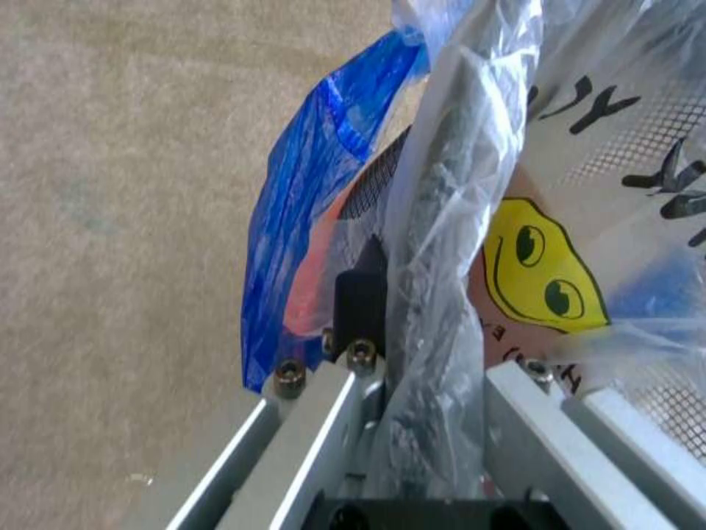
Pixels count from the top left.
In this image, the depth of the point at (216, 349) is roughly 0.42 m.
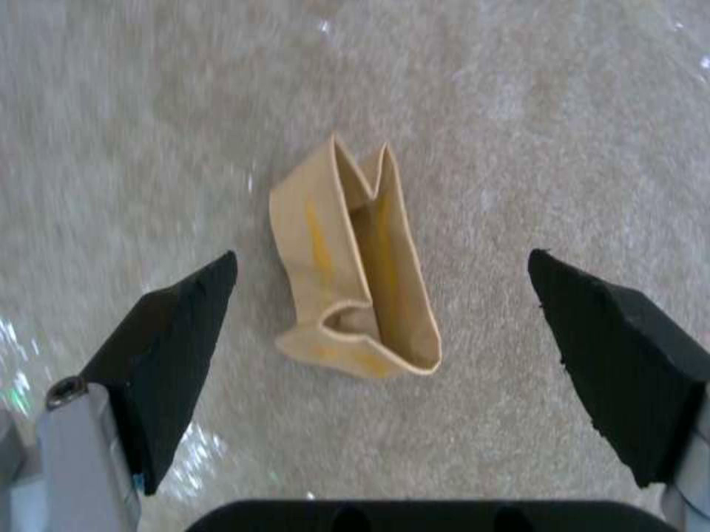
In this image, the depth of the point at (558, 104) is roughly 0.40 m.
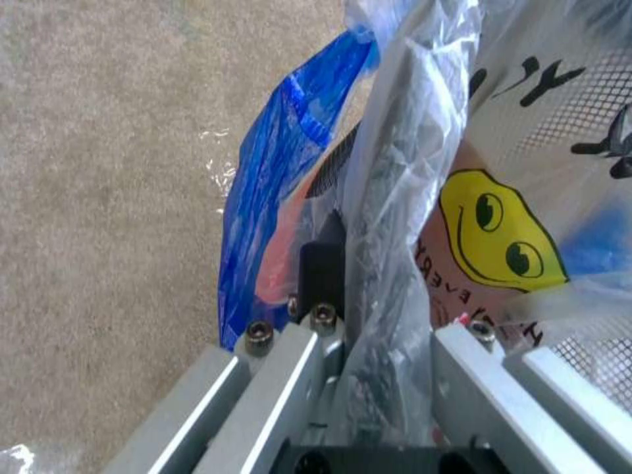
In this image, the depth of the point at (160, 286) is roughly 0.36 m.
